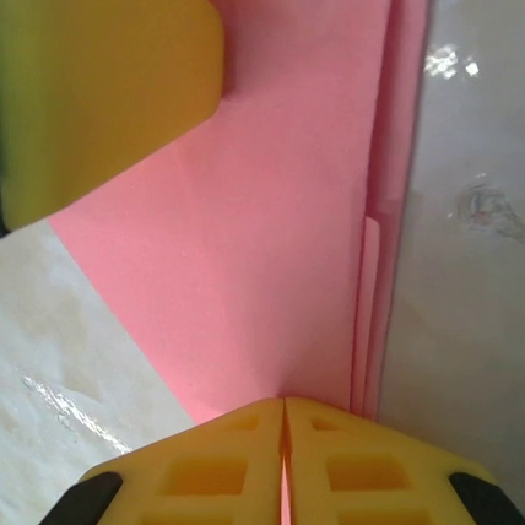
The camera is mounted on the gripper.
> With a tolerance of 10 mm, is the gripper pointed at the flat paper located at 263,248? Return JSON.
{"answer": false}
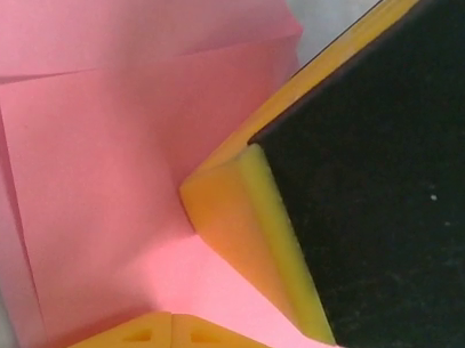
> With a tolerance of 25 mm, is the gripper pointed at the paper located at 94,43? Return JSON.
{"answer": false}
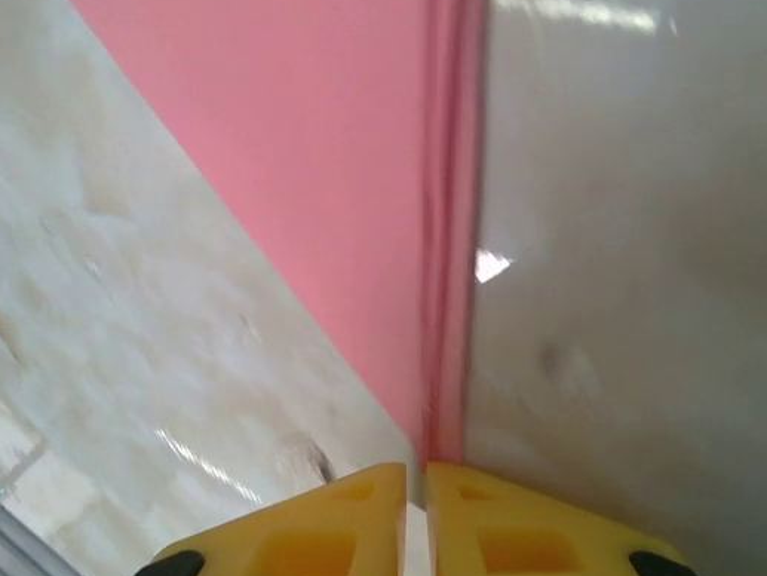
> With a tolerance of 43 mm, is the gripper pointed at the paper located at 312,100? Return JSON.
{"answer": false}
